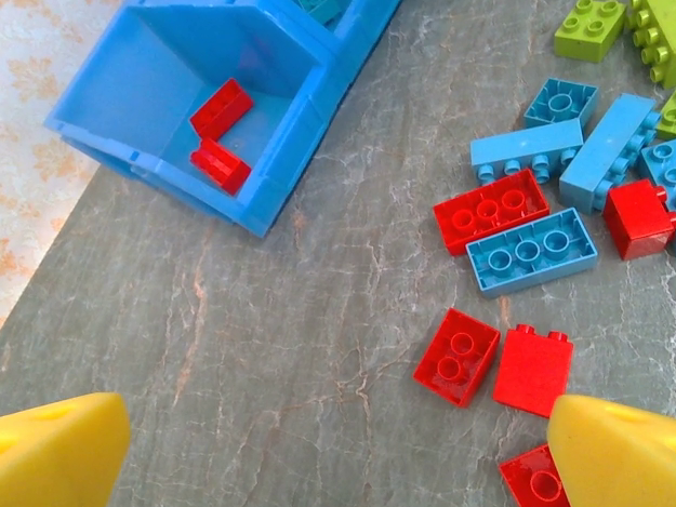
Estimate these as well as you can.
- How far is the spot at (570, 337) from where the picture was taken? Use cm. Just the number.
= 24.1
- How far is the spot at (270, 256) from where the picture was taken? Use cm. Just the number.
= 36.0
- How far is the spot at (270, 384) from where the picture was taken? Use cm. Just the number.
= 31.5
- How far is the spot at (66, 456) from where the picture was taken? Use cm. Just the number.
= 7.3
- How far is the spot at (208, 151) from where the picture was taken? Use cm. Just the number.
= 41.5
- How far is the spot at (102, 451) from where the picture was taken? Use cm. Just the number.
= 8.3
